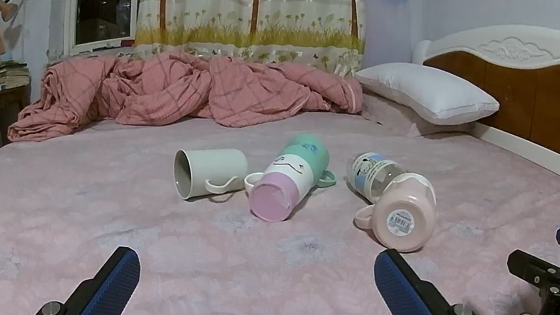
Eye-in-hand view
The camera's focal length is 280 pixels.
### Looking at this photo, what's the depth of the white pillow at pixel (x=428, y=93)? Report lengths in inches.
33.5 in.

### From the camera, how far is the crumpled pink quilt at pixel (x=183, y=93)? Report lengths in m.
1.037 m.

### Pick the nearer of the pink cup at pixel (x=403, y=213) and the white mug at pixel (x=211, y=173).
The pink cup.

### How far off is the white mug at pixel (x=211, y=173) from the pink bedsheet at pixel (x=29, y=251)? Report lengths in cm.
30.4 cm.

